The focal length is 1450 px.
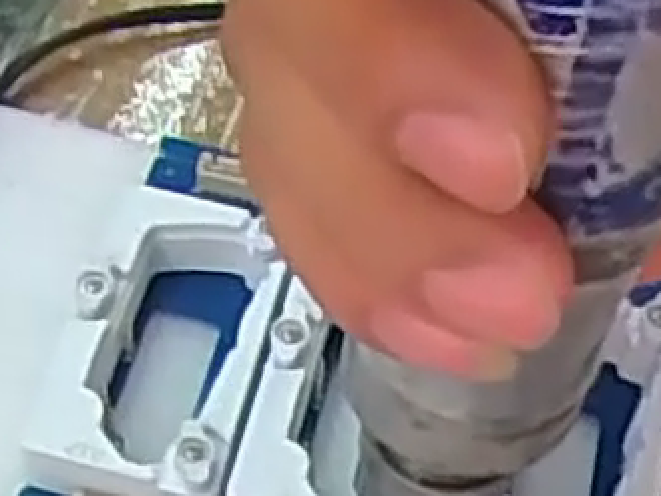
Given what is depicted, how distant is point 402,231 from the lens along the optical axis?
164 mm

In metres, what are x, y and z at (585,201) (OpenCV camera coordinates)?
(0.030, -0.005, 0.170)

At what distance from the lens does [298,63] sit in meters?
0.161

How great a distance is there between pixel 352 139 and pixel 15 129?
0.645ft

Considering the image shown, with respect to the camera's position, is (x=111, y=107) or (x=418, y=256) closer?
(x=418, y=256)

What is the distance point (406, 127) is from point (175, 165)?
0.618 ft

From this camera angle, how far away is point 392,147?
0.158 m

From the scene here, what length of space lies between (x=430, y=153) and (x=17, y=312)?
17.6cm

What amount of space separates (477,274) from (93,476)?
0.431ft

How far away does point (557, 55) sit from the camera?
0.155 meters

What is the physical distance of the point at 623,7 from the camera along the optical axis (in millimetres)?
150

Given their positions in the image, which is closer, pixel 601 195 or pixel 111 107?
pixel 601 195

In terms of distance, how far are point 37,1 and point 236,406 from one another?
0.161 m

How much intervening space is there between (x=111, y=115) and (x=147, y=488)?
0.427ft

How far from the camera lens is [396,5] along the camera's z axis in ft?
0.492

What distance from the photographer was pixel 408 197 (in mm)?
161

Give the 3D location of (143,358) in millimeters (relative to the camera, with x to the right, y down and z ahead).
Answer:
(-40, 24, 306)

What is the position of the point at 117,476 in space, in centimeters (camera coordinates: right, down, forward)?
(-4.1, 4.4, 27.2)

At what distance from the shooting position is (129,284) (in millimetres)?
299

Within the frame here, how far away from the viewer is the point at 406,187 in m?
0.160
